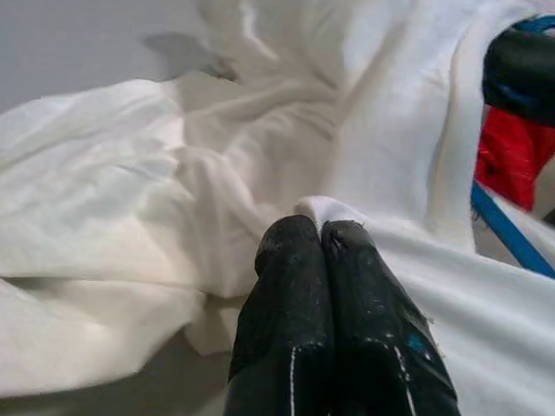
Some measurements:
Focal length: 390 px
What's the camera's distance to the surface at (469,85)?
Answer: Approx. 5.6 inches.
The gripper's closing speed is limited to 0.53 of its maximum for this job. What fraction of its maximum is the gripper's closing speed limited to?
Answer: It is limited to 0.53 of its maximum.
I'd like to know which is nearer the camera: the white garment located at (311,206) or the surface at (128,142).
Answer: The white garment located at (311,206).
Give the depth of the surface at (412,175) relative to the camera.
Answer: Approx. 5.0 inches.
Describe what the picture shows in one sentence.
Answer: Two black gripper fingers meet at a piece of loose white cloth on a grey surface, with something red and a blue strip at the right.
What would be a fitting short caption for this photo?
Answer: Gripper at work on fabric
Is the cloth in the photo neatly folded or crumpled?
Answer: Loose and crumpled
